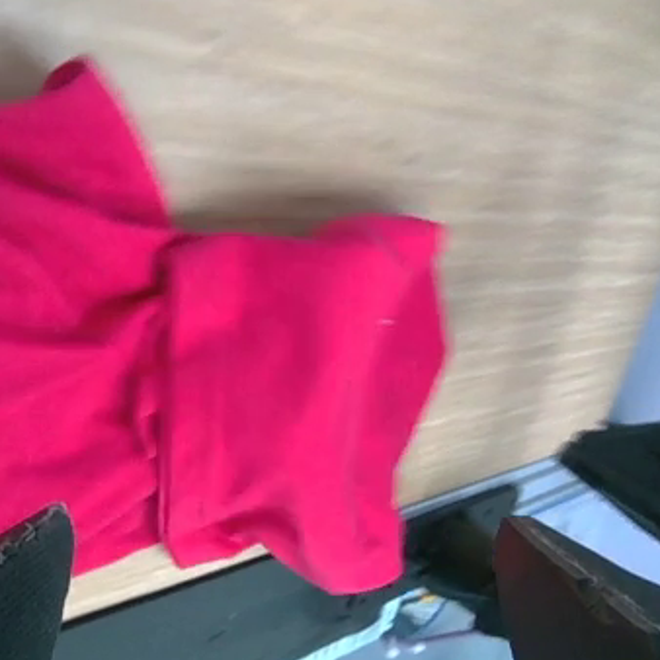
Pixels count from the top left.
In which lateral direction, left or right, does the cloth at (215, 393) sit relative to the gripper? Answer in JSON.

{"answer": "left"}

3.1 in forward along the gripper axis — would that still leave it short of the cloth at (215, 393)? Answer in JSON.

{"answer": true}

